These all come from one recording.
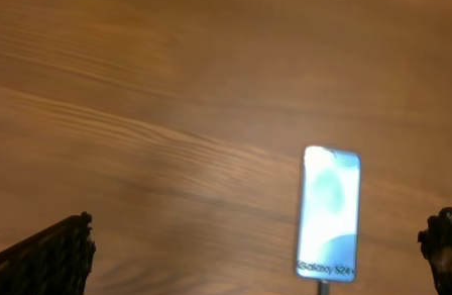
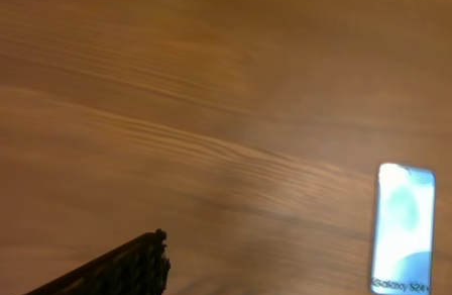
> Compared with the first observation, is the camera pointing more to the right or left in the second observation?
Left
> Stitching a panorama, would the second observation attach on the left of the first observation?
Yes
